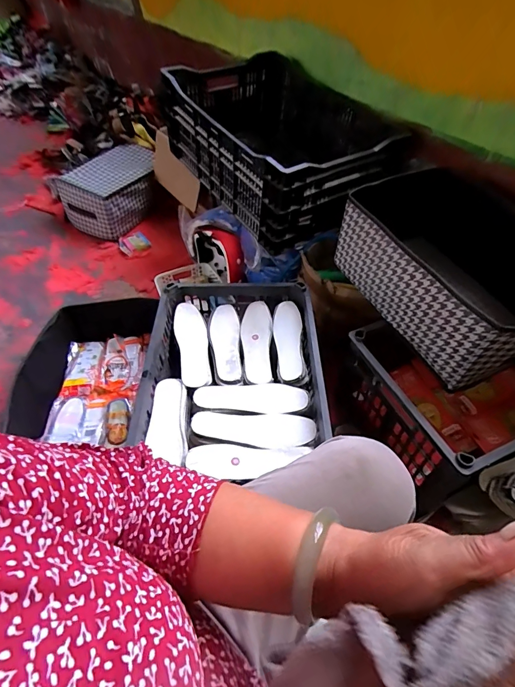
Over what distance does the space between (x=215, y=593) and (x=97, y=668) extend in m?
0.110

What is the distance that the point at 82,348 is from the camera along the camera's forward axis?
3.530ft

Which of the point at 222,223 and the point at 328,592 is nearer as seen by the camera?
the point at 328,592

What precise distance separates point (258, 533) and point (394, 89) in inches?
44.46

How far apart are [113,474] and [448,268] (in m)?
0.931

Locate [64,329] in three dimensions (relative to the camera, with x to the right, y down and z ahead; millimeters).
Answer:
(-507, -38, 999)

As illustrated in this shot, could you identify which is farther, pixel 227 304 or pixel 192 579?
pixel 227 304

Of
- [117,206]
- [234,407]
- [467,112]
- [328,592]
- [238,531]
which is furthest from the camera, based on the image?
[117,206]

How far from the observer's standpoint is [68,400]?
936 millimetres

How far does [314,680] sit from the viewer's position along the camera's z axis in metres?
0.209

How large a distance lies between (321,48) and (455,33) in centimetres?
35.4

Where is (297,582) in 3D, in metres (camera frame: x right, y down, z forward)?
(0.026, 0.155, 0.247)

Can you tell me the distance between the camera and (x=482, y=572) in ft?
0.638

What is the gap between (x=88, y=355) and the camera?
1.060 m

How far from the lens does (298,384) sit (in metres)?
0.794

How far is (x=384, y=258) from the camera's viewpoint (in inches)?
29.00

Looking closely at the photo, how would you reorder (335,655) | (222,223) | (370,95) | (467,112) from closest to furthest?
(335,655)
(467,112)
(370,95)
(222,223)

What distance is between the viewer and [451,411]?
90.0cm

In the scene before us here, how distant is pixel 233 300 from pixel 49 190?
5.145 ft

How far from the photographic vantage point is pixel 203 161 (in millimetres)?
1086

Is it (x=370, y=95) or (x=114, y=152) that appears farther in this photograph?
(x=114, y=152)

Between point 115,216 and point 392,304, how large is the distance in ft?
3.992

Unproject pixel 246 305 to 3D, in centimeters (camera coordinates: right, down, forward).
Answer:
(-2.7, -9.3, 93.1)
